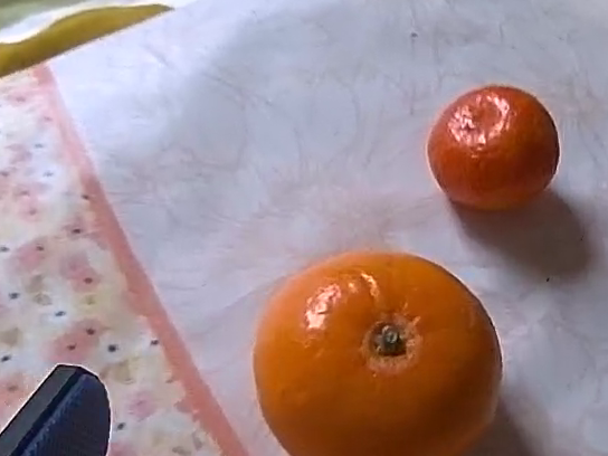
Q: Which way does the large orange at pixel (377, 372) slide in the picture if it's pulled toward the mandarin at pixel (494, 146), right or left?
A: right
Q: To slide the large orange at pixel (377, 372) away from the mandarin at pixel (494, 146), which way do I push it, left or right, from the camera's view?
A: left
